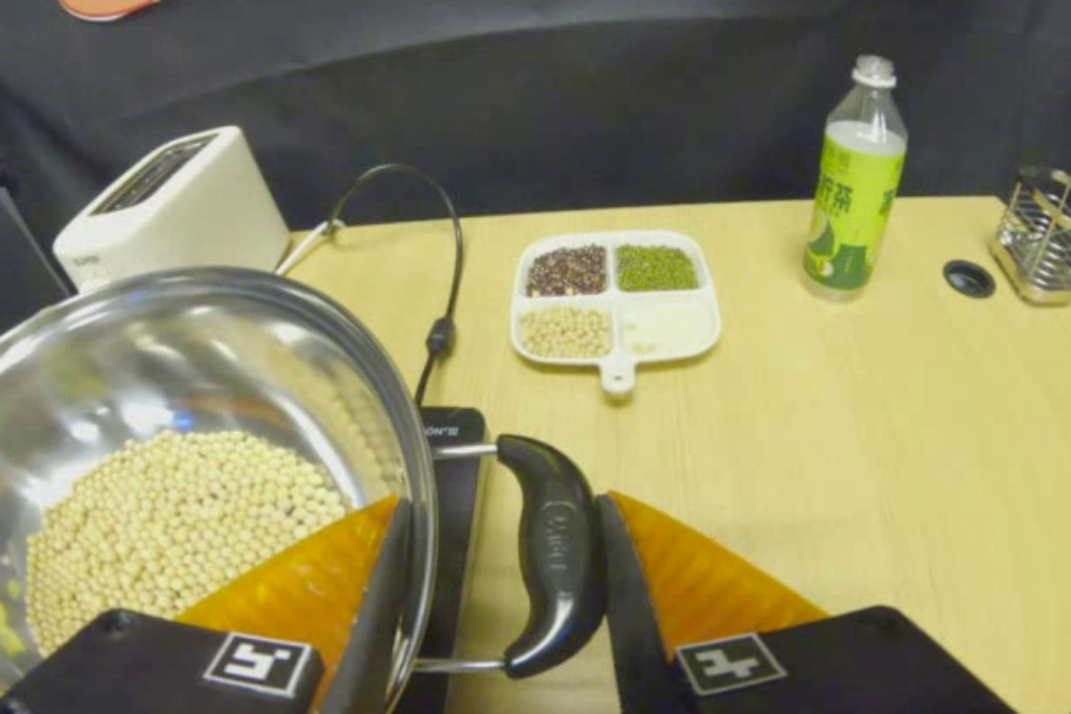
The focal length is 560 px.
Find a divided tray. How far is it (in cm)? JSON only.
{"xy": [616, 299], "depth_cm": 42.9}
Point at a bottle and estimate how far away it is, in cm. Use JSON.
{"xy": [856, 185], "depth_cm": 33.2}
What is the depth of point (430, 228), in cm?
57.8
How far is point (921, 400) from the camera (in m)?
0.30
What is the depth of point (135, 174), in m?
0.44
